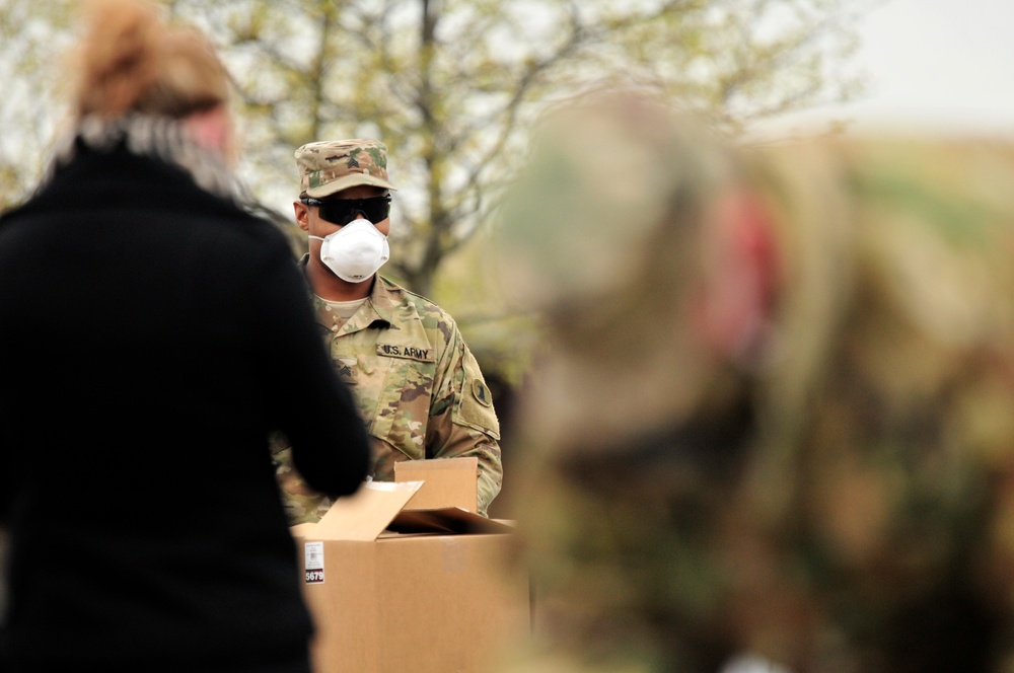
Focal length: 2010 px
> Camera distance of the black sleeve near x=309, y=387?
2.52m.
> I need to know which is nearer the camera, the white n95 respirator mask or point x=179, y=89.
Point x=179, y=89.
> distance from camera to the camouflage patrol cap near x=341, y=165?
3.94m.
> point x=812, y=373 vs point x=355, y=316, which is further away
Point x=355, y=316.
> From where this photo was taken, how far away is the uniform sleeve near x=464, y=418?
3.98m.
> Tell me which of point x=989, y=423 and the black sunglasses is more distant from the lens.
The black sunglasses.
